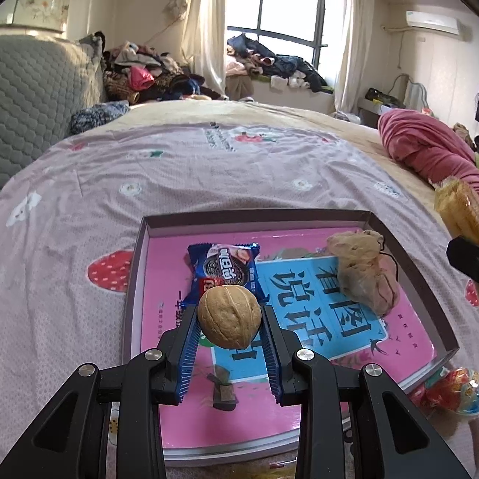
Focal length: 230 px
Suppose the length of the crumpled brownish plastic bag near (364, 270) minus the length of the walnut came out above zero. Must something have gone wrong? no
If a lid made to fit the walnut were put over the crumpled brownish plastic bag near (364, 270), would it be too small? yes
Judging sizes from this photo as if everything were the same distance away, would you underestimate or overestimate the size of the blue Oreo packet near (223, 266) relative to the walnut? underestimate
